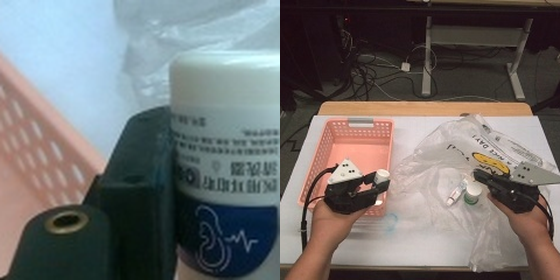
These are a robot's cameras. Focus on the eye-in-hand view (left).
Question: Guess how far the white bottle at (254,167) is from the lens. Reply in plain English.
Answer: The depth is 77 mm.

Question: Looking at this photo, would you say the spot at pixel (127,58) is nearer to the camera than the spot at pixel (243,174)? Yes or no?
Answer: No.

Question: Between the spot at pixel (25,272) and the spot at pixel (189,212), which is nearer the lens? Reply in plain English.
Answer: Should be the spot at pixel (25,272).

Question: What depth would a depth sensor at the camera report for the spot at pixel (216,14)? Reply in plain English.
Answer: The spot at pixel (216,14) sits about 231 mm away.

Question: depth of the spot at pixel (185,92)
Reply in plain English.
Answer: Close to 82 mm.

